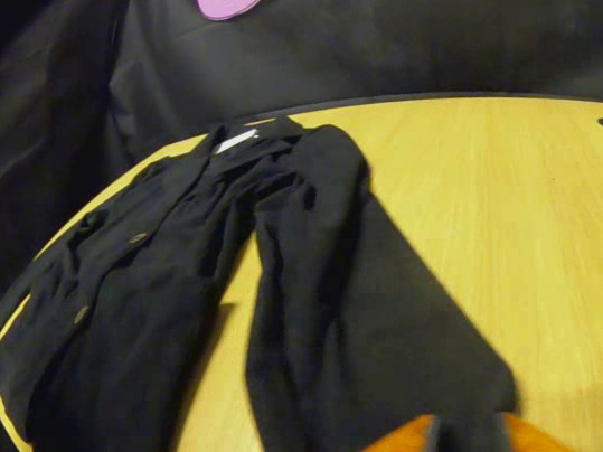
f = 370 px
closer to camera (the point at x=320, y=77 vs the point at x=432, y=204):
point at x=432, y=204
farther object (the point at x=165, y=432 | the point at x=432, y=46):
point at x=432, y=46
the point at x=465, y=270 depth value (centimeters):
19
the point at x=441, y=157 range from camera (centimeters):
35
